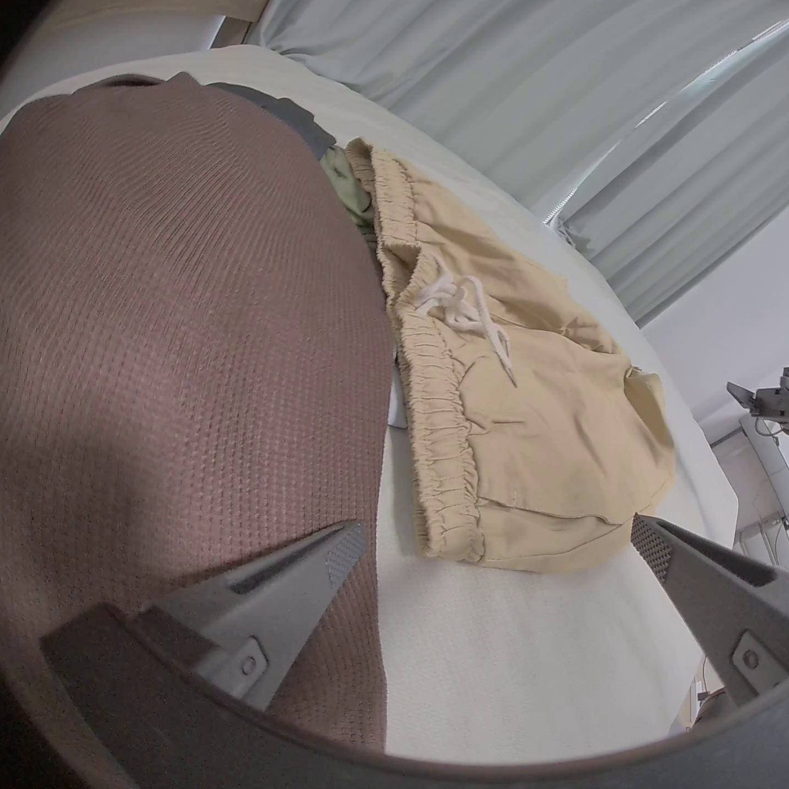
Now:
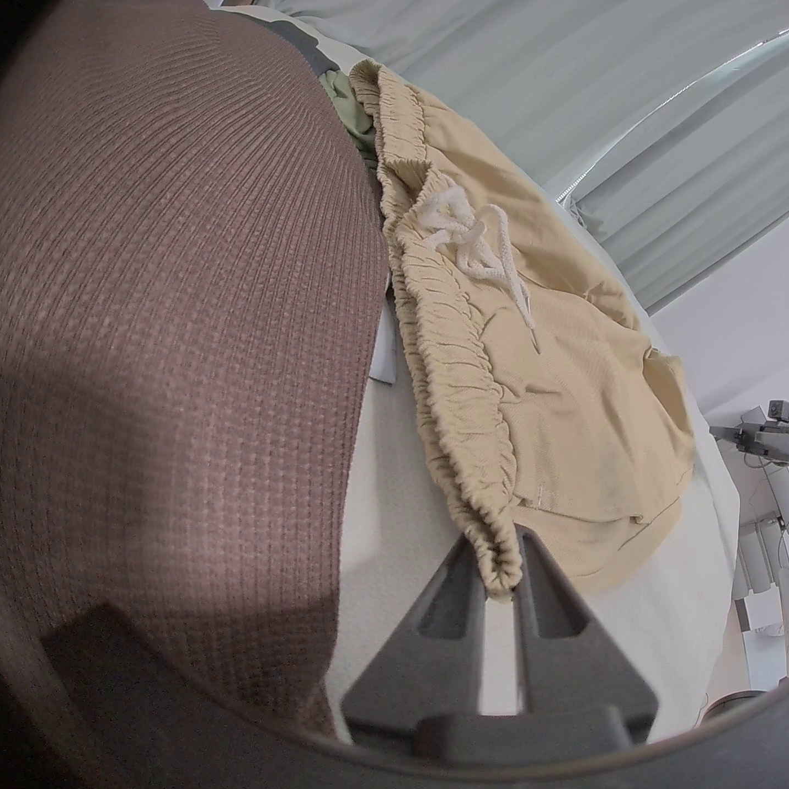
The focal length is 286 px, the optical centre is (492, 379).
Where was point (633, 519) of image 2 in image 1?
[599, 519]
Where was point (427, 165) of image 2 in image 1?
[418, 248]
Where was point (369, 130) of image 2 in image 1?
[368, 208]
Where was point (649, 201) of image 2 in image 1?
[634, 217]
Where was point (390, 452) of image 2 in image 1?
[404, 477]
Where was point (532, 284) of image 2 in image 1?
[512, 327]
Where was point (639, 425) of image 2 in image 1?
[613, 442]
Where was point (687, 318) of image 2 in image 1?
[679, 326]
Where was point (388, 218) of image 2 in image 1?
[389, 295]
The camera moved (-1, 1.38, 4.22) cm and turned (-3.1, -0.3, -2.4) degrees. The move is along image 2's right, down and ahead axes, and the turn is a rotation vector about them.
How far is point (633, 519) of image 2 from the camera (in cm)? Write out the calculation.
Match in image 1: (599, 519)
Lens distortion: too large to triangulate
Depth by eye ≈ 15.3 cm
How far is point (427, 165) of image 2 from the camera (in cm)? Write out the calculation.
Match in image 1: (418, 248)
Lens distortion: too large to triangulate
Depth by eye ≈ 12.1 cm
